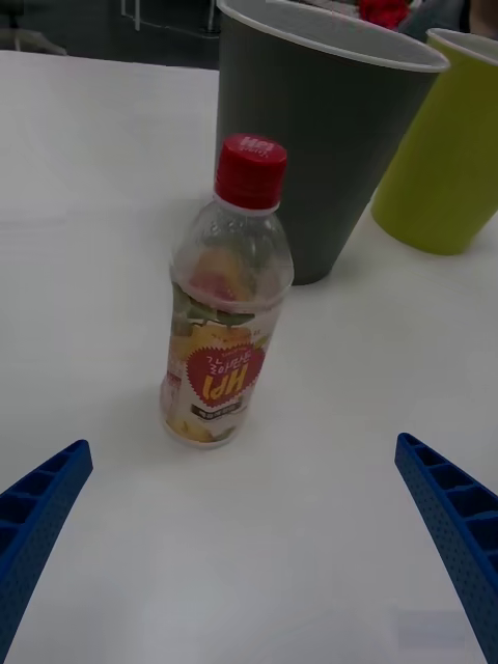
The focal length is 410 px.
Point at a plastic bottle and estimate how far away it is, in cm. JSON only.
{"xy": [224, 302], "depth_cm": 20.4}
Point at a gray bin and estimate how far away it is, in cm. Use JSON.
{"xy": [316, 130], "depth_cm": 32.7}
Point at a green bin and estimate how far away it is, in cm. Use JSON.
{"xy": [441, 157], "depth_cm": 49.3}
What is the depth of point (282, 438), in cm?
32.5
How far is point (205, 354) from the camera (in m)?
0.23
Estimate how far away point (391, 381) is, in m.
0.39
